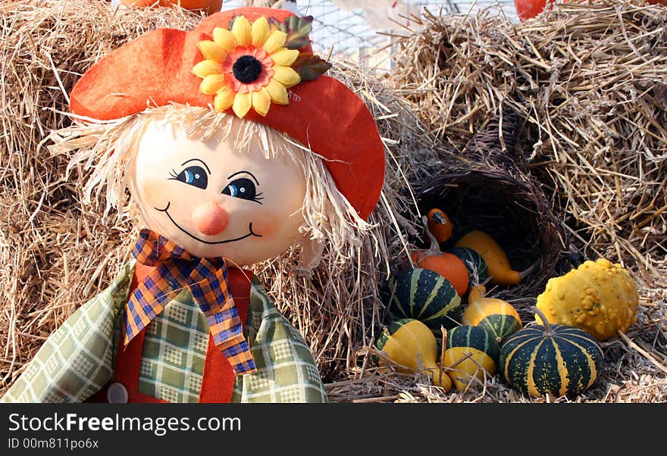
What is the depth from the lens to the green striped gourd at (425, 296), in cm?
223.6
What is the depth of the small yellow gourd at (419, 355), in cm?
203.3
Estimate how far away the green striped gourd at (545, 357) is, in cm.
188.6
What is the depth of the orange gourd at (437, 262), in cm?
248.0
